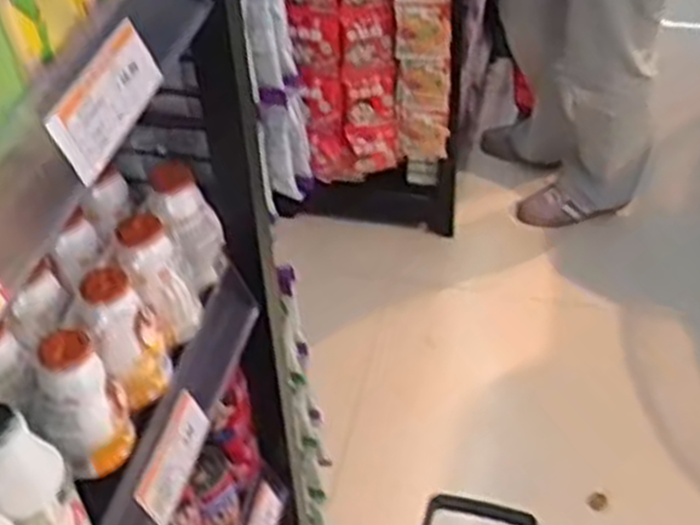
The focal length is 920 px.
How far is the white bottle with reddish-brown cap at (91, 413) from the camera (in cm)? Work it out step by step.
Endpoints: (38, 343), (119, 469)
Real span: about 9.6 cm
Apparent span = sqrt((119 - 38)^2 + (469 - 343)^2) = 150 px
Distance = focal length * real span / apparent span = 920 * 9.6 / 150 = 58.9 cm
